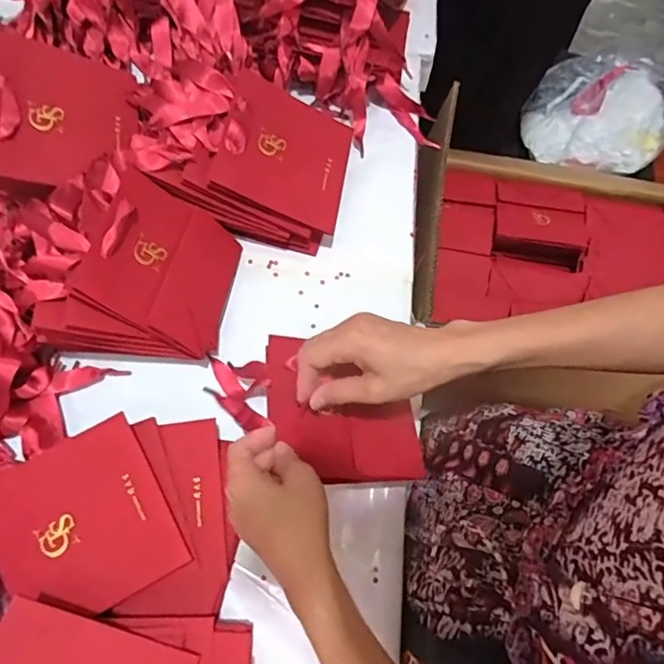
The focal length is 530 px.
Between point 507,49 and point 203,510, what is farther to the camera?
point 507,49

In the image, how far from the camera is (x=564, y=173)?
900 millimetres

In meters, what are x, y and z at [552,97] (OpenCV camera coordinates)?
(0.458, -0.486, 1.097)

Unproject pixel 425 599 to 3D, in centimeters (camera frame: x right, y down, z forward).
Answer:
(7.8, 22.2, 43.9)

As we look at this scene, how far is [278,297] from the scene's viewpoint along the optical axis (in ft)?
1.87

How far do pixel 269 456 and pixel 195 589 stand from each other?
128 mm

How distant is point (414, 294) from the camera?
61.4 cm

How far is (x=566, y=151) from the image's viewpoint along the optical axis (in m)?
1.03

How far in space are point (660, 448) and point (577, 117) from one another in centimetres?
99.2

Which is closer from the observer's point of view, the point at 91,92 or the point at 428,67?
the point at 91,92

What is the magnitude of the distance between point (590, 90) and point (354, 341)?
3.239ft

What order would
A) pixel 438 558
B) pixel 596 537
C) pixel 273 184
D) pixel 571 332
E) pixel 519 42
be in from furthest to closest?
pixel 519 42, pixel 273 184, pixel 438 558, pixel 571 332, pixel 596 537

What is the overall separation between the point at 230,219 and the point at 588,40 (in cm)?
172.4

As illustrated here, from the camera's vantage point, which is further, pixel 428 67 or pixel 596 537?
pixel 428 67

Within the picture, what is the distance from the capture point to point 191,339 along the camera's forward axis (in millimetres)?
505

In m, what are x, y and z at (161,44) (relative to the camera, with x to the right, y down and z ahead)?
(-0.197, -0.333, 0.613)

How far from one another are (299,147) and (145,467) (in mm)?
356

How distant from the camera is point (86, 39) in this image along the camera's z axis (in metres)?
0.62

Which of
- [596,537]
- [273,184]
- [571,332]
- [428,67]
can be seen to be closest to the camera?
[596,537]

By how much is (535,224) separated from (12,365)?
0.73 meters

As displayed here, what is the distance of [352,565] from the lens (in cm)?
48.7

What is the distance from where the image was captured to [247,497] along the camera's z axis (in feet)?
1.23

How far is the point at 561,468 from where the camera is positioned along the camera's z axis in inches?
16.10
